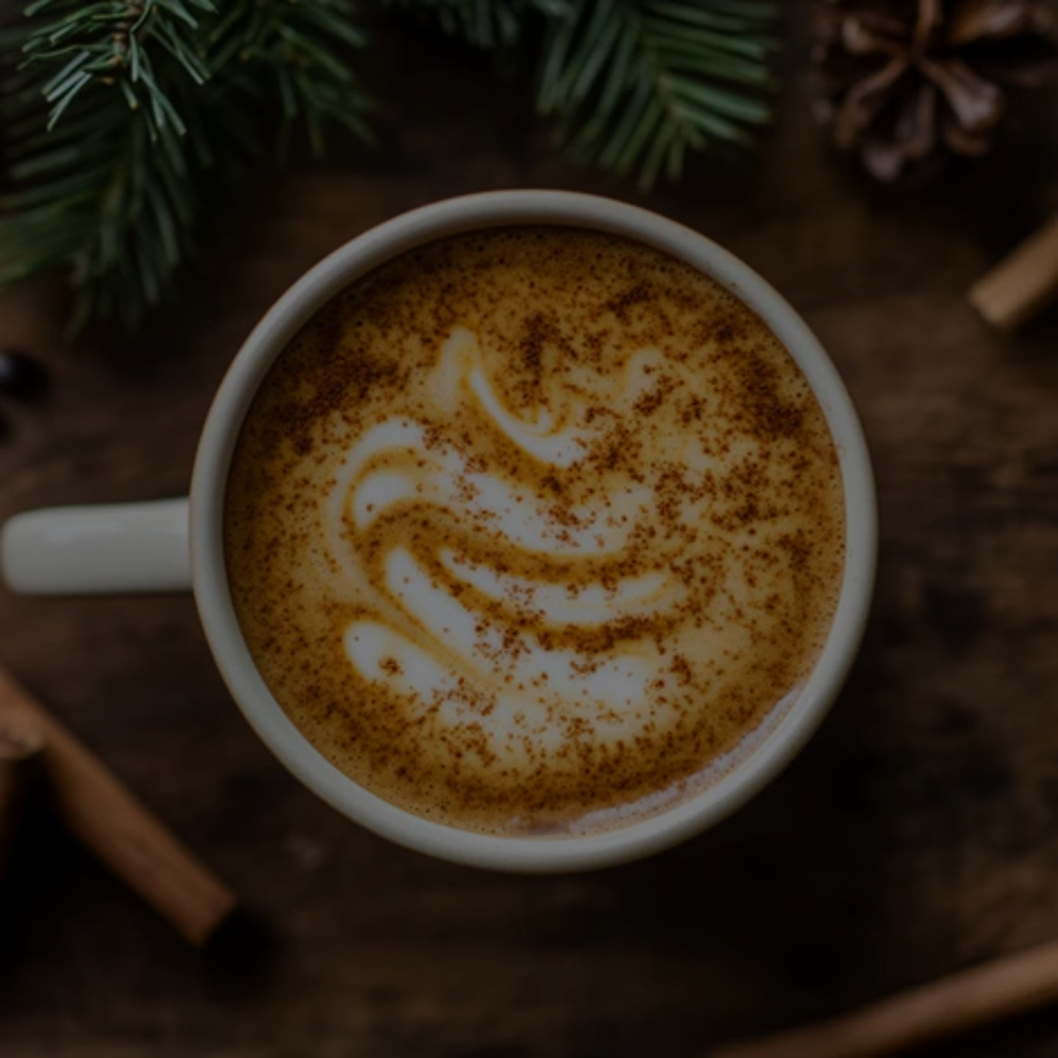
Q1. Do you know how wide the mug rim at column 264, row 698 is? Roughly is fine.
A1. Best guess: 9 cm.

